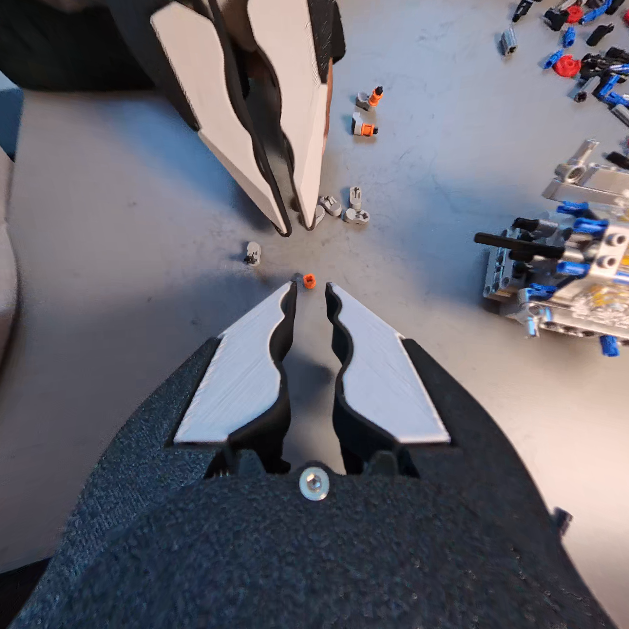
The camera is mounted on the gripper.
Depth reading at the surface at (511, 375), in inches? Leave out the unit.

6.0

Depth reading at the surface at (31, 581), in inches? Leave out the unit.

5.2

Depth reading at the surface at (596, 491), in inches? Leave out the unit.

5.5

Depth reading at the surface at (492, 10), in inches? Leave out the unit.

8.0

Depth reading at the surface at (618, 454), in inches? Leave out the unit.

5.6

